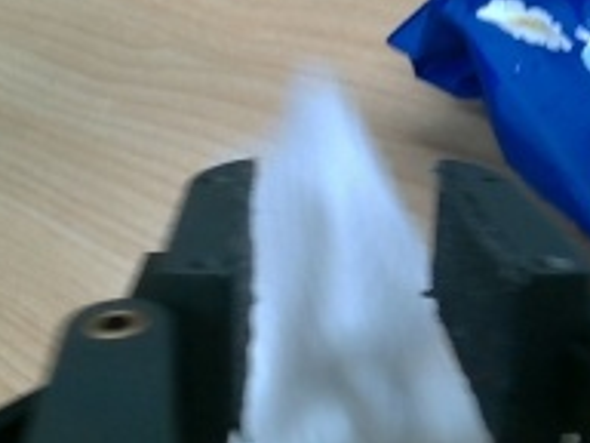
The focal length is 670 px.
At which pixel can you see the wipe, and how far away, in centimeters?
[339, 315], 16.4 centimeters

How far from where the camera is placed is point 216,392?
0.078 m

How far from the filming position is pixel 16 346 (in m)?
0.182

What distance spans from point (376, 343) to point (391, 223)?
34 millimetres

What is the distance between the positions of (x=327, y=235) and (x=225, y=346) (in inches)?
4.10

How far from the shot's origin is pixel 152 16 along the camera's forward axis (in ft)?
0.849

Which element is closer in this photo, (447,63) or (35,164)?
(447,63)

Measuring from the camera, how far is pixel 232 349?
77 millimetres

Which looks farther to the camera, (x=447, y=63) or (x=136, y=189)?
(x=136, y=189)

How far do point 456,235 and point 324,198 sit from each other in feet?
0.317

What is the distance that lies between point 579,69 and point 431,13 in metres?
0.037

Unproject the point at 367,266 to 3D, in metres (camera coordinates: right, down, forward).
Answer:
(0.018, 0.011, 0.170)

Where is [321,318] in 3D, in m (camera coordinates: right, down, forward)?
(0.006, 0.023, 0.164)

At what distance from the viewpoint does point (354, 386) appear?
15.3cm

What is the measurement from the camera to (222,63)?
232 millimetres

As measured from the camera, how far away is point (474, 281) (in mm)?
84

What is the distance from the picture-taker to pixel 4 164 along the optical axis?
22.7 centimetres

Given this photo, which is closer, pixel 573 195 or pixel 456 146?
pixel 573 195
